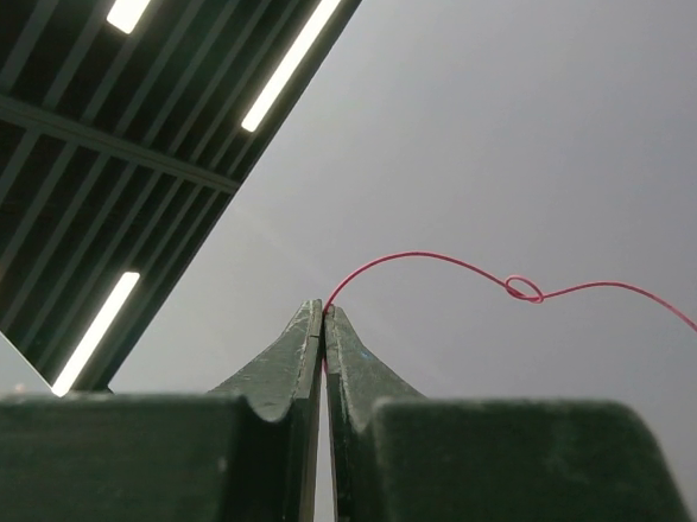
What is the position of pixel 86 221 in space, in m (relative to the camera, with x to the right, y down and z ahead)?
(-1.104, -0.167, 1.901)

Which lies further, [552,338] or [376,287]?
[376,287]

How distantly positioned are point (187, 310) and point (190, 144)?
5.076 ft

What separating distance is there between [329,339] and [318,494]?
0.033 metres

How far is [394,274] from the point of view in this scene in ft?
2.064

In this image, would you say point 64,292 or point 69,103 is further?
point 64,292

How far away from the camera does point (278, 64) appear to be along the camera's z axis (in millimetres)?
2162

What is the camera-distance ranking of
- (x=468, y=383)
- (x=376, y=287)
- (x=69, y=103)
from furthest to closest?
1. (x=69, y=103)
2. (x=376, y=287)
3. (x=468, y=383)

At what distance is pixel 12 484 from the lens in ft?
0.095

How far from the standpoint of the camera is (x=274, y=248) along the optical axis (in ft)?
2.248

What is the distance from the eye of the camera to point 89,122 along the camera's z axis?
160.5 cm

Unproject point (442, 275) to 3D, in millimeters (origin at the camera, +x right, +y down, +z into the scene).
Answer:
(121, 19, 609)

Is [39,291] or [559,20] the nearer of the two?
[559,20]

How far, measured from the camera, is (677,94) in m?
0.531

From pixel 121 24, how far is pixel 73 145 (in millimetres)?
453

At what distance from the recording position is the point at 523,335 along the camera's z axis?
22.67 inches

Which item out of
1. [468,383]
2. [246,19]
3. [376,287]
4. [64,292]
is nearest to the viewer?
[468,383]

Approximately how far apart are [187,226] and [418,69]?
79.52 inches

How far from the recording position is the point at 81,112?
158.3 centimetres

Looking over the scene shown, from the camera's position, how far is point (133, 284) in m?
2.307

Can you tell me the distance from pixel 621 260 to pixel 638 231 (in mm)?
37

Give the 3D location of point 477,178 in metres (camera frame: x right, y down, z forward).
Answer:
(0.164, -0.105, 0.598)

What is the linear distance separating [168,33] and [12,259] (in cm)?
105.5
